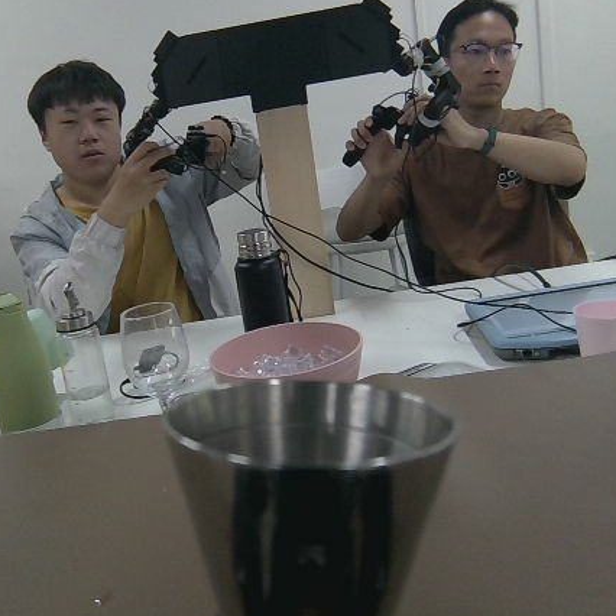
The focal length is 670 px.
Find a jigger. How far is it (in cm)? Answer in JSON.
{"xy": [295, 557], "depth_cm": 21.7}
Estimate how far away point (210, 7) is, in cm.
242.0
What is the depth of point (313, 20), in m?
1.156
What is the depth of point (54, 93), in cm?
137.1
